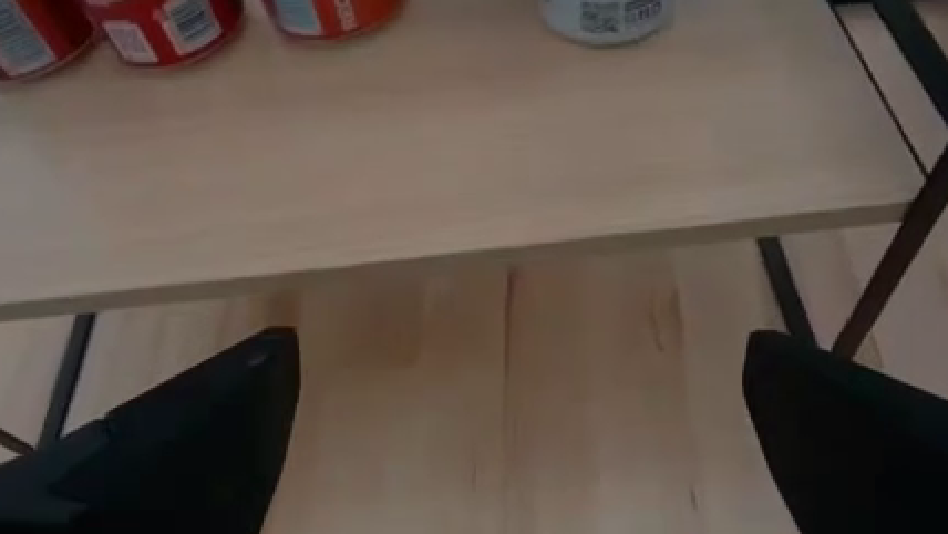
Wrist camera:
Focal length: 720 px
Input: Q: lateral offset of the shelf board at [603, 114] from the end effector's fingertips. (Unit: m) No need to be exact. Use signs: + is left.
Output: -0.04
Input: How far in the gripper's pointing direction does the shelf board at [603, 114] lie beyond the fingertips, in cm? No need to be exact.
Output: 18
